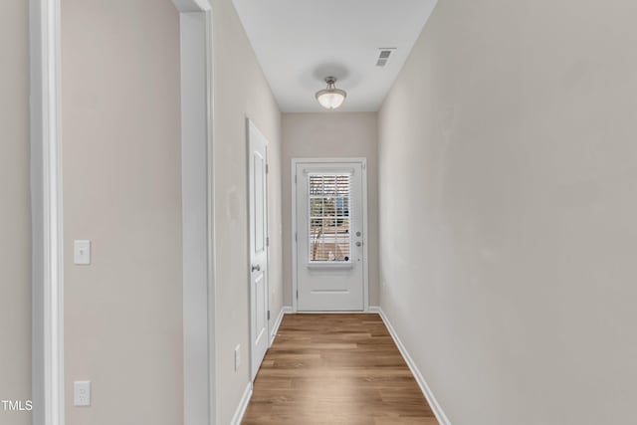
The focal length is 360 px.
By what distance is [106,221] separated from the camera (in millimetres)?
1921

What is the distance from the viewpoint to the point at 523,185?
4.32ft

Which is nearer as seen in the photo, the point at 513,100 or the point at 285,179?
the point at 513,100

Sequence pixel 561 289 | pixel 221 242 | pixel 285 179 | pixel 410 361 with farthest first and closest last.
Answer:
1. pixel 285 179
2. pixel 410 361
3. pixel 221 242
4. pixel 561 289

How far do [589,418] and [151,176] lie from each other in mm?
2024

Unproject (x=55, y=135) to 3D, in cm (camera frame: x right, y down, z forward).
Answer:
(-59, -17, 81)

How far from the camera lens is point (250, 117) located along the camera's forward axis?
289cm

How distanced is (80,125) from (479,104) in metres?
2.04

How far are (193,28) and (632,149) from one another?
1819 millimetres

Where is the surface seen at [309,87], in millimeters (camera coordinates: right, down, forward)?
(-102, -1349, 3885)

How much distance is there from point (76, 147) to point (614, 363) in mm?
2387

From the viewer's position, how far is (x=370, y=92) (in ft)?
13.3

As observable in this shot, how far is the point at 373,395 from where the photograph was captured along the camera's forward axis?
259cm

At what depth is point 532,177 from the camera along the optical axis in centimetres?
125

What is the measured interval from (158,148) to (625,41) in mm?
1908

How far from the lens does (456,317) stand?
2.00m

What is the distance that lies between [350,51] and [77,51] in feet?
6.54

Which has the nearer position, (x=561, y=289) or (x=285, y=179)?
(x=561, y=289)

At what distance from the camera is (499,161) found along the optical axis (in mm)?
1509

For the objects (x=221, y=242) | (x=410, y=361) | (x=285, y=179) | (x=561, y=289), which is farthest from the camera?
(x=285, y=179)

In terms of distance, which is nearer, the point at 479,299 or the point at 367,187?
the point at 479,299

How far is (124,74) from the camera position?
6.32ft

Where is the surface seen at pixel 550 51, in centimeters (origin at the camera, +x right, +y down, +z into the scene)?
(73, -51, 114)
